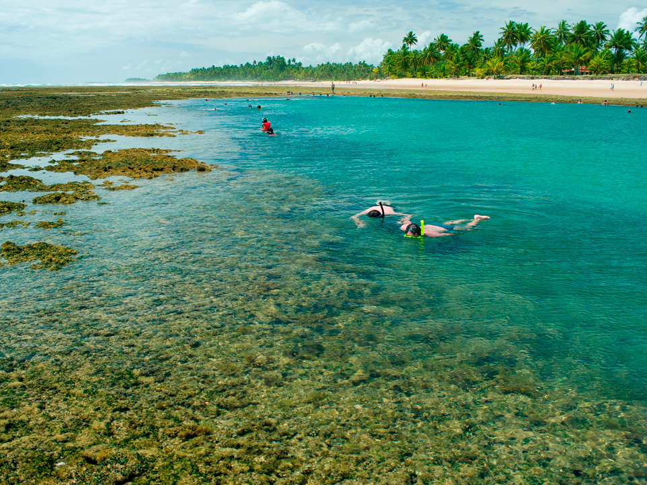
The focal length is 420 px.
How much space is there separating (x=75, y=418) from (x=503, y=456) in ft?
20.9

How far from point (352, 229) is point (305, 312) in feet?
21.0

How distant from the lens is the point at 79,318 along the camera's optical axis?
939 cm

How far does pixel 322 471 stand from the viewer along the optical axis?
561 centimetres

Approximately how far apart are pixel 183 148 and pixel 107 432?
97.8 ft

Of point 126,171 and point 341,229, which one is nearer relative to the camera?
point 341,229

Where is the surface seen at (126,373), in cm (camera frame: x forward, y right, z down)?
(756, -355, 236)

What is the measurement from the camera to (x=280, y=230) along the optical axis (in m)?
15.5

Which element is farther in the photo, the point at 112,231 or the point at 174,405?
the point at 112,231

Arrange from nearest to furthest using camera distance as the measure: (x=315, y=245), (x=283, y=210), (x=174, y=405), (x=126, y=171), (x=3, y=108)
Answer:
(x=174, y=405), (x=315, y=245), (x=283, y=210), (x=126, y=171), (x=3, y=108)

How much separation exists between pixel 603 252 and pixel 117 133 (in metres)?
39.3

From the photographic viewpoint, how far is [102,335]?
8.75m

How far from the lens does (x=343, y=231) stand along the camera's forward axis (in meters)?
15.5

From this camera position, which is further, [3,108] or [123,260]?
[3,108]

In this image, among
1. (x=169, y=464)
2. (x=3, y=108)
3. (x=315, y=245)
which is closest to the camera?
(x=169, y=464)

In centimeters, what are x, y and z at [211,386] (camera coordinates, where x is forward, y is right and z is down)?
(724, -193, 249)

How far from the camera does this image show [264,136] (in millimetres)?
41706

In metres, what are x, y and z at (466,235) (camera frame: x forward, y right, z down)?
(15.49, 5.24, -0.25)

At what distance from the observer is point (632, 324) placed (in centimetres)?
965

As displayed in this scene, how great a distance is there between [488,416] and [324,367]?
288 cm

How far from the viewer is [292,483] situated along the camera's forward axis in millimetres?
5427

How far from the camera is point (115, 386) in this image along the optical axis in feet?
23.6

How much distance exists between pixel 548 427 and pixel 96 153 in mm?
31095
